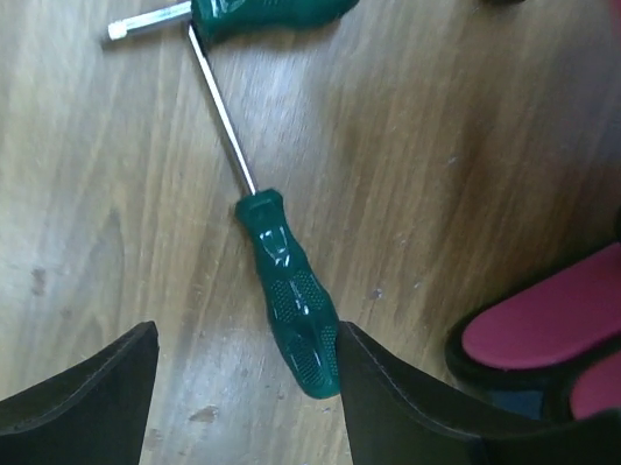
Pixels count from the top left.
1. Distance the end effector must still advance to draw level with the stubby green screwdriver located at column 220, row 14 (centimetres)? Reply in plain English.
Only counting the approach direction, the stubby green screwdriver located at column 220, row 14 is forward of the fingertip plane by 8.1 cm.
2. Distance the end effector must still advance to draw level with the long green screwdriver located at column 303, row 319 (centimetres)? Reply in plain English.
Only counting the approach direction, the long green screwdriver located at column 303, row 319 is forward of the fingertip plane by 1.9 cm.
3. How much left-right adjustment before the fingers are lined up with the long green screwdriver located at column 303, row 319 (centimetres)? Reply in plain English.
The lateral move that lines the hand up with the long green screwdriver located at column 303, row 319 is 2.1 cm right.
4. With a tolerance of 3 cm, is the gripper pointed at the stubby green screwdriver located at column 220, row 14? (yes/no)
no
